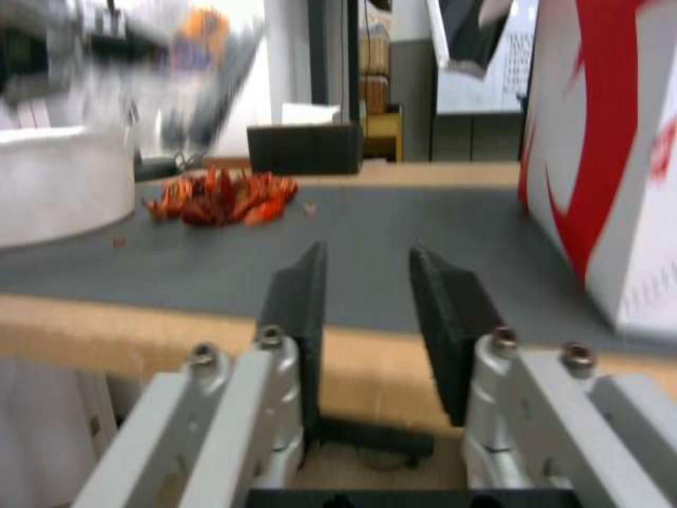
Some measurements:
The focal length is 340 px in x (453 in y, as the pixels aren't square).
How far does point x=425, y=469 lie from the point of view of this shot?
Answer: 1126 mm
Report the depth value at point x=562, y=300.
Answer: 239 mm
camera distance: point x=572, y=111 less than point x=412, y=92?
Answer: Yes
